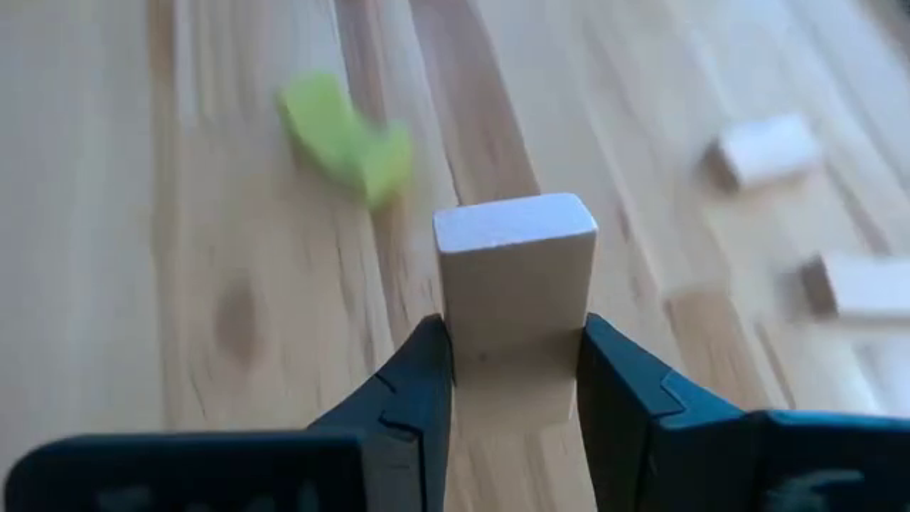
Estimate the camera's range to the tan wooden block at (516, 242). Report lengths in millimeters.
81mm
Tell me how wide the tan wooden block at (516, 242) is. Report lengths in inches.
1.1in
